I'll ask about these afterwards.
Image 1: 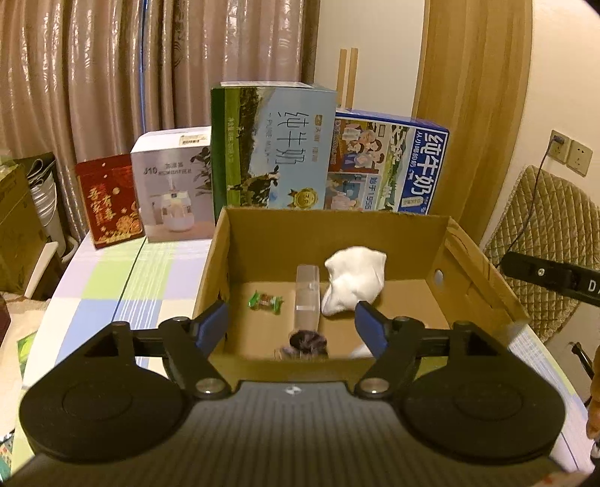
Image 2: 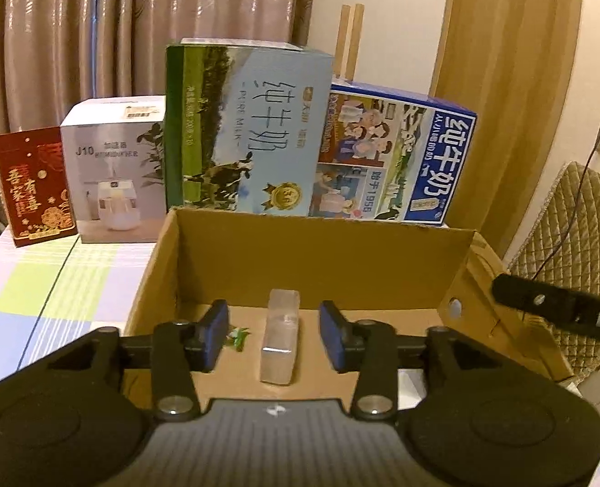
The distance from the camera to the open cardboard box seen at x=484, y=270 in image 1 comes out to 299 mm.
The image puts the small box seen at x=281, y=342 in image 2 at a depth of 298 mm.
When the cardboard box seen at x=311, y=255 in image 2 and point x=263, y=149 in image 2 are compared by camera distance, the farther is point x=263, y=149 in image 2.
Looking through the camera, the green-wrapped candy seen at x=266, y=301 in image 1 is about 393 mm away.
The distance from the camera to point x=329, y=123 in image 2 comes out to 470 mm.
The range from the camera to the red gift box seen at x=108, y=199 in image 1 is 416 mm.
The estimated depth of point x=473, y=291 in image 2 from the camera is 357 mm.
